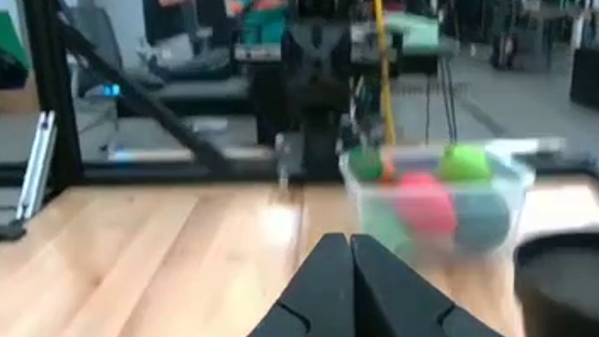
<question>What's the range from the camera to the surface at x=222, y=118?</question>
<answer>roughly 1.151 meters</answer>
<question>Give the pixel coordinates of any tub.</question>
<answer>x=439, y=198</answer>
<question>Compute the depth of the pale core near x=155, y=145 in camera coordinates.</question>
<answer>I don't see a pale core.</answer>
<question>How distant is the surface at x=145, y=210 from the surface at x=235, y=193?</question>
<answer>roughly 0.118 meters</answer>
